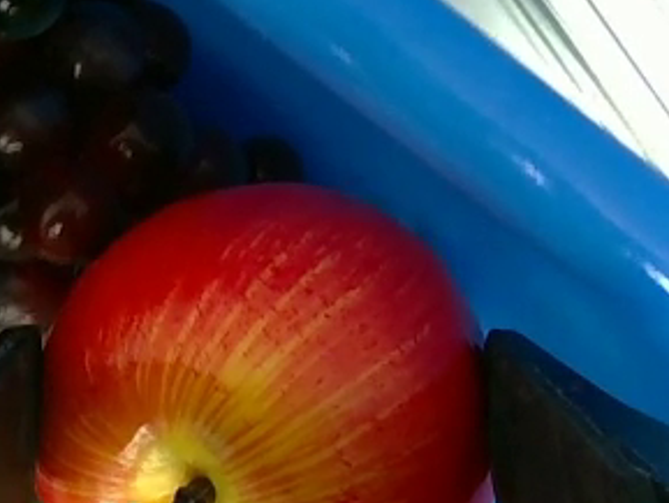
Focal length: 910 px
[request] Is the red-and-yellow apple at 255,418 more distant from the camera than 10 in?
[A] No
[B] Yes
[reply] [A]
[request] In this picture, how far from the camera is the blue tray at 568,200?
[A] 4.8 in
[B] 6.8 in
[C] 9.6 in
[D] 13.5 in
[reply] [A]
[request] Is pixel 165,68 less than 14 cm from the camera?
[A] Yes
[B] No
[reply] [B]
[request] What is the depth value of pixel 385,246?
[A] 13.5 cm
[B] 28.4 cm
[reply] [A]
